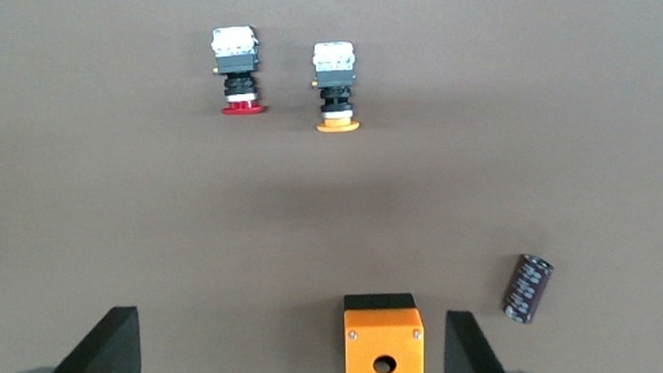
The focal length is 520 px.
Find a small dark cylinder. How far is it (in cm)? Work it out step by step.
Position in the image: (526, 290)
Opposite edges: (512, 318), (538, 257)
Size in pixels = √((538 - 512)² + (318 - 257)²) = 66 px
Real size ≈ 6.6 cm
Depth = focal length · real size / size in pixels = 520 · 6.6 / 66 = 52.0 cm
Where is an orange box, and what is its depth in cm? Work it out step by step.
Position in the image: (382, 353)
Opposite edges: (344, 349), (424, 349)
Size in pixels = 424 - 344 = 80 px
Real size ≈ 7.3 cm
Depth = focal length · real size / size in pixels = 520 · 7.3 / 80 = 47.5 cm
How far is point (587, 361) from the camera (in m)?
0.549
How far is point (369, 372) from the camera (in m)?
0.482
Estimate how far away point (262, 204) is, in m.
0.512
